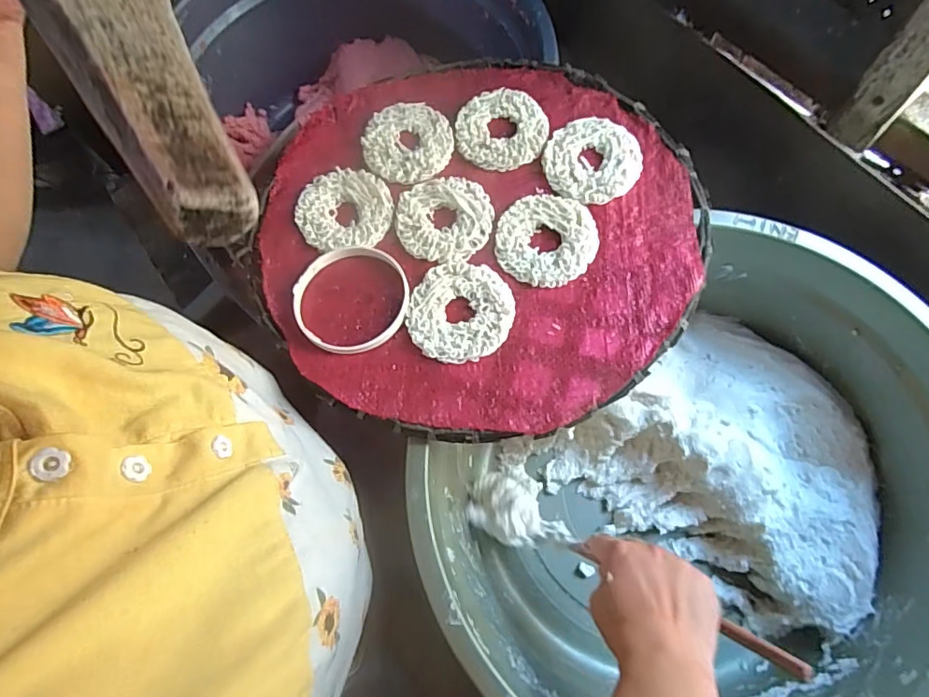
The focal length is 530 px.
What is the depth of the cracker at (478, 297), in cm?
40.2
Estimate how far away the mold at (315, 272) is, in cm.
41.0
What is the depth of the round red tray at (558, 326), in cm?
42.9
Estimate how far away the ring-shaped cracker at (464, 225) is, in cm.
43.2
